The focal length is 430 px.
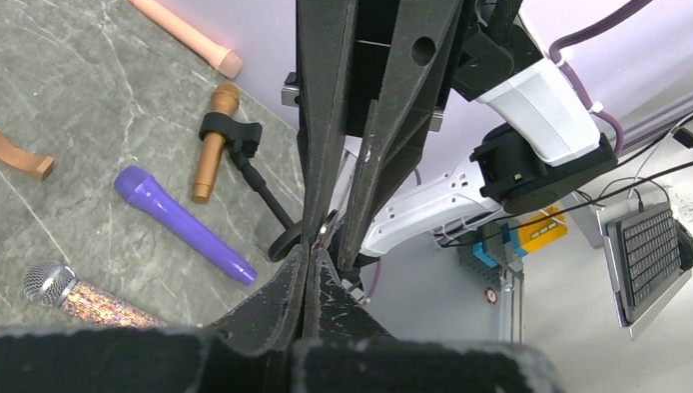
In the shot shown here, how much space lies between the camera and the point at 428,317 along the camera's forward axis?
0.842 metres

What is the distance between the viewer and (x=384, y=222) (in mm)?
582

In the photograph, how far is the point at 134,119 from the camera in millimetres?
654

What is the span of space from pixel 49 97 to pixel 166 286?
315mm

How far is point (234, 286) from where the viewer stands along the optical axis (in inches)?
24.69

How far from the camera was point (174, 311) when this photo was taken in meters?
0.559

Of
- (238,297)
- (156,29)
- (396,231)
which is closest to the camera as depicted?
(396,231)

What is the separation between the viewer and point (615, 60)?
27.18 inches

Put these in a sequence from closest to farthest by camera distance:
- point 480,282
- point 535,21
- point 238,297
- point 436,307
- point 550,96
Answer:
1. point 550,96
2. point 238,297
3. point 535,21
4. point 436,307
5. point 480,282

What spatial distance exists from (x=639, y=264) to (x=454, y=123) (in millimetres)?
366

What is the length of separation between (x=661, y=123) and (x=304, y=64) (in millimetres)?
709

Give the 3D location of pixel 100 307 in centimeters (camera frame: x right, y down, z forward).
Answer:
(-28.1, 12.6, 47.5)

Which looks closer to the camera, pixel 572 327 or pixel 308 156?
pixel 308 156

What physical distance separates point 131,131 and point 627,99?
802 millimetres

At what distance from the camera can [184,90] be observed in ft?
2.417

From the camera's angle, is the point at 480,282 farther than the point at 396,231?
Yes

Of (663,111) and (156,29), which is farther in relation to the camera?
(156,29)

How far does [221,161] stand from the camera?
2.342 ft

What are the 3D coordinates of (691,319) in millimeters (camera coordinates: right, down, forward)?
(982, 350, 1249)

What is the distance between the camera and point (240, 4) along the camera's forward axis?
0.744 meters

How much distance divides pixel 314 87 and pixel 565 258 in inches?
47.16

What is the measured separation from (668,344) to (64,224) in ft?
5.371

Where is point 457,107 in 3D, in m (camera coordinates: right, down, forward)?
(0.197, -0.157, 0.775)
